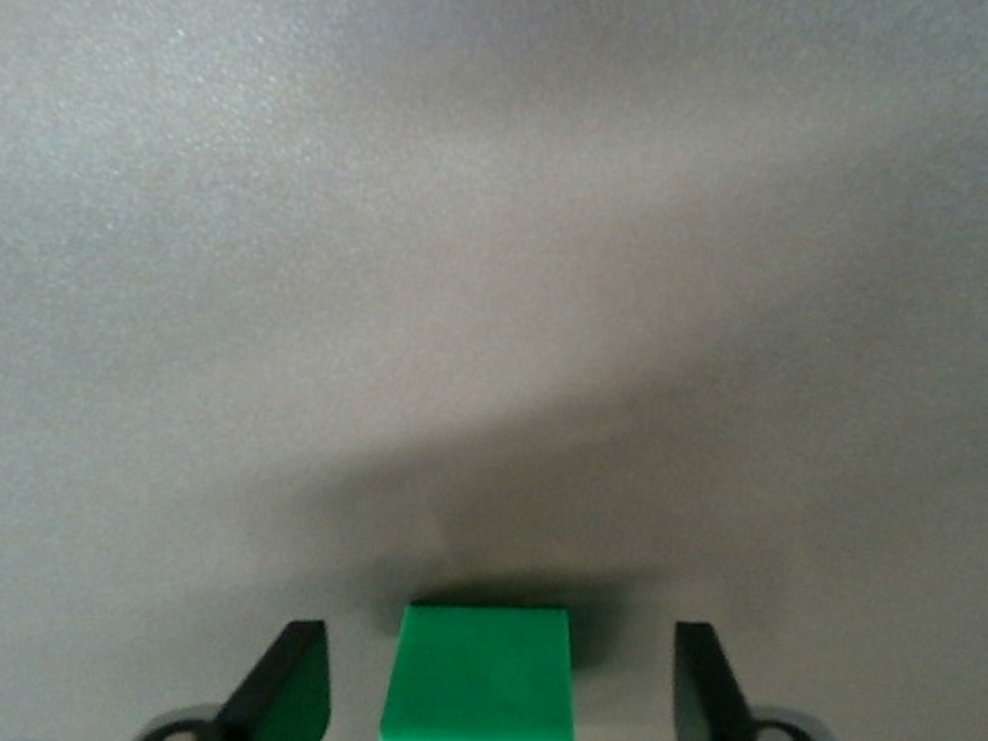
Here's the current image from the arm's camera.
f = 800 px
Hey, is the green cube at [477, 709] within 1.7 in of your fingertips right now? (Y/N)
Y.

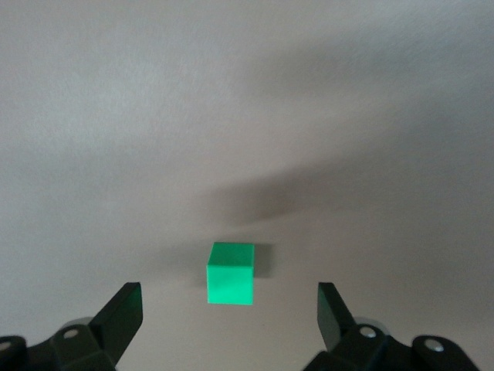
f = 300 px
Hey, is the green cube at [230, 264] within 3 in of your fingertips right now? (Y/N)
Y.

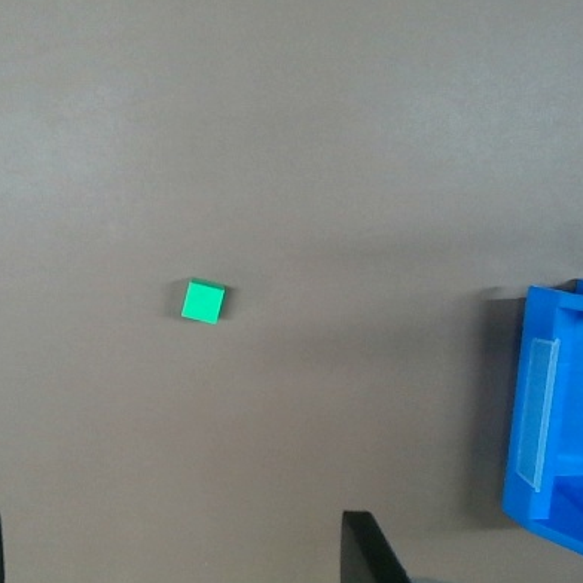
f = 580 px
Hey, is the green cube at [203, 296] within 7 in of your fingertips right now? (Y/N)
N.

